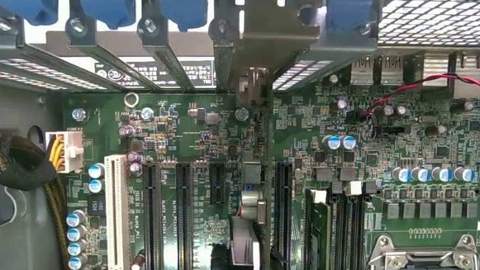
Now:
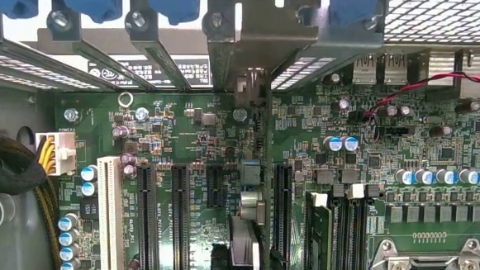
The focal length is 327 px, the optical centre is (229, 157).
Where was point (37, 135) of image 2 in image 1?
[47, 133]
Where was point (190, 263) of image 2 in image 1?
[193, 258]
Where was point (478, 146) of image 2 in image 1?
[472, 145]
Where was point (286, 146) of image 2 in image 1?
[286, 145]
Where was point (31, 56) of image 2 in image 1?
[47, 59]
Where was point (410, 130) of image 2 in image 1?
[406, 129]
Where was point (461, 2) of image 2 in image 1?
[451, 8]
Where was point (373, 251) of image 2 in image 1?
[371, 246]
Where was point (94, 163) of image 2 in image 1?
[101, 161]
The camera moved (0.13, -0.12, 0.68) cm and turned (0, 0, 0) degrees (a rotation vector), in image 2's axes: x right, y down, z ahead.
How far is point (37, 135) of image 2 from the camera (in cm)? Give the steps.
Same point in image 1: (47, 133)
Lens distortion: small
Corrected for the turn = (47, 133) rotated by (0, 0, 0) degrees = (47, 133)
Shift in x = 47 - 37 = 10 px
Pixels from centre = 47 - 229 = -182 px
Depth = (focal length * move right - pixels from centre * move ahead) / shift = (327 * 0.13 - (-182) * 0.68) / 10 = (42.51 - (-123.76)) / 10 = 166.27 / 10 = 16.6 cm
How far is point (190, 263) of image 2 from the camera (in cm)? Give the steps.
Same point in image 1: (193, 258)
Lens distortion: small
Corrected for the turn = (193, 258) rotated by (0, 0, 0) degrees = (193, 258)
Shift in y = 258 - 263 = -5 px, too small to triangulate
Depth ~ 20.1 cm
